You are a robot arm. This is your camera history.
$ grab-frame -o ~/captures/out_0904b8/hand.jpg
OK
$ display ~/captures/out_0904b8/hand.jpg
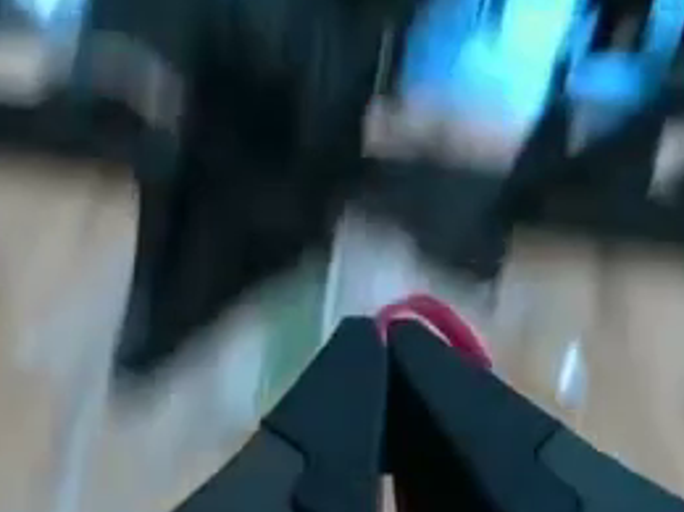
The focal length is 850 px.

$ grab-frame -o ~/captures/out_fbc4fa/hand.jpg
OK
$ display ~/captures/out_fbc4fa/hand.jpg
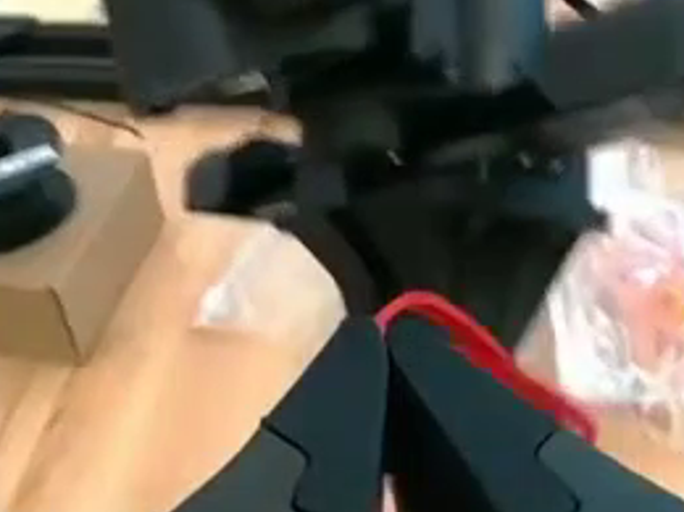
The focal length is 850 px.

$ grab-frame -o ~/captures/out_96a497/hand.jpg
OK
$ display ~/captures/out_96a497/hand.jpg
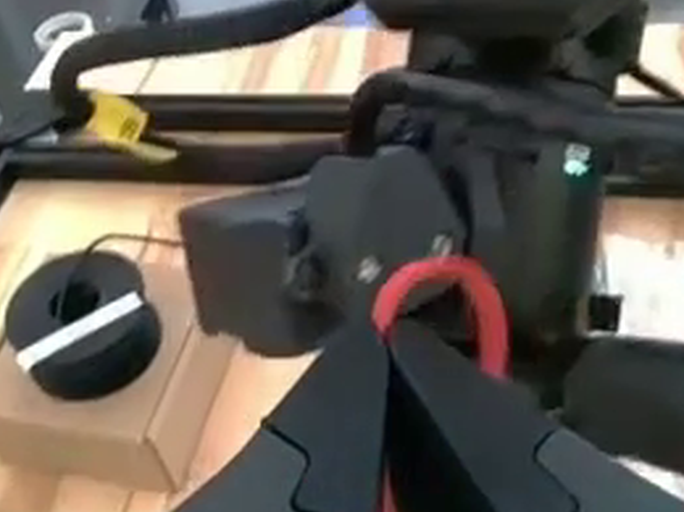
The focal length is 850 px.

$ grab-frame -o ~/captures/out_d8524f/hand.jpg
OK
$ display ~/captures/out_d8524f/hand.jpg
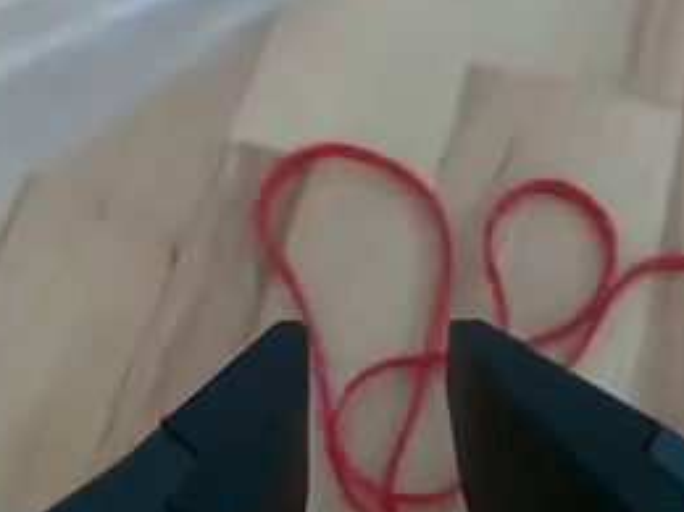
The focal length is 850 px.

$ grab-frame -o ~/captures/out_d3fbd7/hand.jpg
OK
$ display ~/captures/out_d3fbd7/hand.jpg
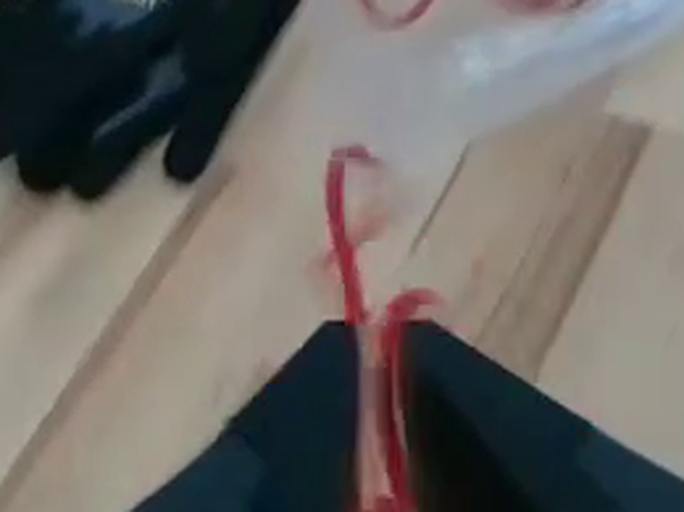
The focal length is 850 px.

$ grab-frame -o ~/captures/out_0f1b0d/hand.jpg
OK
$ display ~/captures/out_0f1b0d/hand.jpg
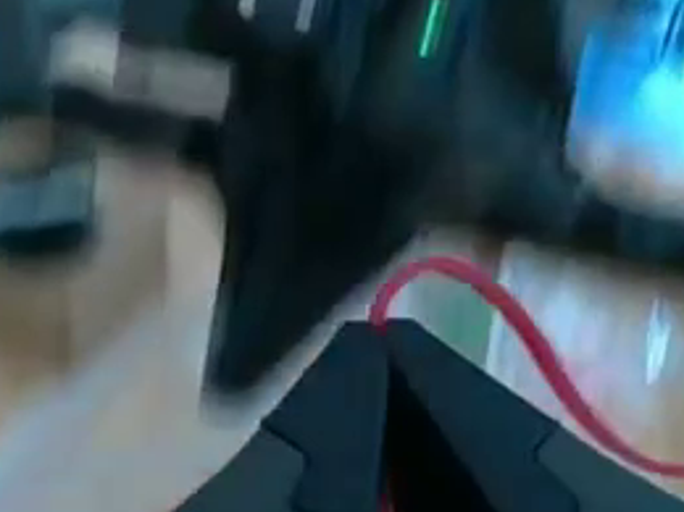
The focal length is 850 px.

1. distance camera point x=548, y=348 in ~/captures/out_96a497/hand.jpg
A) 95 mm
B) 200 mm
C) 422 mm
B) 200 mm
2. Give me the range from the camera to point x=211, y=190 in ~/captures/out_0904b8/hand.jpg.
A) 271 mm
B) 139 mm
A) 271 mm
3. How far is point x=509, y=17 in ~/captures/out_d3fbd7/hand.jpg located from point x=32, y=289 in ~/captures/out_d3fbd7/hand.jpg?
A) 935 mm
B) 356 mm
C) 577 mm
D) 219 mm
D) 219 mm
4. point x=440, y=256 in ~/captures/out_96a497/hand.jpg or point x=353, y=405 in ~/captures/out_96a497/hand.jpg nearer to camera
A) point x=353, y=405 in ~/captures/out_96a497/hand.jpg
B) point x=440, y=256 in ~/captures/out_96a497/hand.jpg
A) point x=353, y=405 in ~/captures/out_96a497/hand.jpg
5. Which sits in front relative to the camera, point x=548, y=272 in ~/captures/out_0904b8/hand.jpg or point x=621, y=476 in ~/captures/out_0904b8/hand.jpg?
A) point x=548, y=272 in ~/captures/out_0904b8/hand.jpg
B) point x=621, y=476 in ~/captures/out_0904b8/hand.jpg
B) point x=621, y=476 in ~/captures/out_0904b8/hand.jpg
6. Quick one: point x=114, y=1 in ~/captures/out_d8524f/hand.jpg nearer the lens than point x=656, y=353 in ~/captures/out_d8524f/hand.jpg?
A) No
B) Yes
A) No
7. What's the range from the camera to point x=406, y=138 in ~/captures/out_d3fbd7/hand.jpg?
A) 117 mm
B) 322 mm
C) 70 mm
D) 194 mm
B) 322 mm
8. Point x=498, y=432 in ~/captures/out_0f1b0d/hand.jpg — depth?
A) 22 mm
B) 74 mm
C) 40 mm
B) 74 mm
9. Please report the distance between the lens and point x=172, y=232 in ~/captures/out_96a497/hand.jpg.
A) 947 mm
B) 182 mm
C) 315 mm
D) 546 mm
D) 546 mm
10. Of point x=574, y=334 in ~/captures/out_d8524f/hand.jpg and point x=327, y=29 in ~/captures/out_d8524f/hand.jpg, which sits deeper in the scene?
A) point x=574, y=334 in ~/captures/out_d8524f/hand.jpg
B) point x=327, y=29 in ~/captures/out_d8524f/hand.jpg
B) point x=327, y=29 in ~/captures/out_d8524f/hand.jpg
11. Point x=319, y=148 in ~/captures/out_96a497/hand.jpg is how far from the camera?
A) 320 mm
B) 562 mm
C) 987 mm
B) 562 mm
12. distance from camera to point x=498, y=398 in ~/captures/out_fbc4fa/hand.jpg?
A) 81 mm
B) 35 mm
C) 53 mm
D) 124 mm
A) 81 mm
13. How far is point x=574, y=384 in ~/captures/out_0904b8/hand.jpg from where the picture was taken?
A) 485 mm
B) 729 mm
A) 485 mm
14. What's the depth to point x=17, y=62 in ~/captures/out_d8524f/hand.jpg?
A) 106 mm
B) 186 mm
B) 186 mm
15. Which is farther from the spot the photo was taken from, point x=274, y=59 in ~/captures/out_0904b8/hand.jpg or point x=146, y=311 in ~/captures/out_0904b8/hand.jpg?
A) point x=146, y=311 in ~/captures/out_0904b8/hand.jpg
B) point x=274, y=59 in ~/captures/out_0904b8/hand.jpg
A) point x=146, y=311 in ~/captures/out_0904b8/hand.jpg
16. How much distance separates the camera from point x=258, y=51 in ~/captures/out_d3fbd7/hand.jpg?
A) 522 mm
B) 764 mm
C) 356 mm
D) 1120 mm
C) 356 mm
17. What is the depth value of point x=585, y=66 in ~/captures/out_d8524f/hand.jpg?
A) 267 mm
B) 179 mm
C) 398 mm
B) 179 mm
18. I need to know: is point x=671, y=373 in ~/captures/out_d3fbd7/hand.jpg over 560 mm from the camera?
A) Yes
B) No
B) No
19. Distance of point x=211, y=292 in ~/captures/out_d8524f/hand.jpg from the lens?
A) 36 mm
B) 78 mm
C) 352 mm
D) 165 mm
D) 165 mm
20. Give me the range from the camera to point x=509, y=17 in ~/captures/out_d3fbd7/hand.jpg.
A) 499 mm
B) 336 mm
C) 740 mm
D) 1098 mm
B) 336 mm
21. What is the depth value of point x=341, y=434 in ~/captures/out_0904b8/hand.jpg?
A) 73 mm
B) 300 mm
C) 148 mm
A) 73 mm
